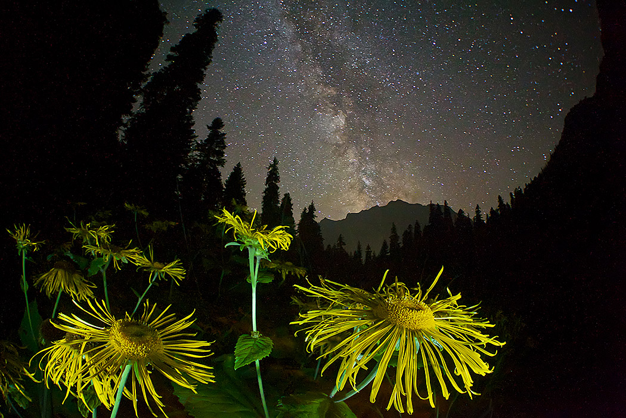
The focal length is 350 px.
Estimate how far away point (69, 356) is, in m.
0.140
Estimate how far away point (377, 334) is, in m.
0.139
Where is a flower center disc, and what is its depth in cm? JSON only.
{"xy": [407, 314], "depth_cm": 14.4}
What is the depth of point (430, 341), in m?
0.144
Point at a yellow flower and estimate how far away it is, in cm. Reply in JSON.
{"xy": [399, 338], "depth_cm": 13.7}
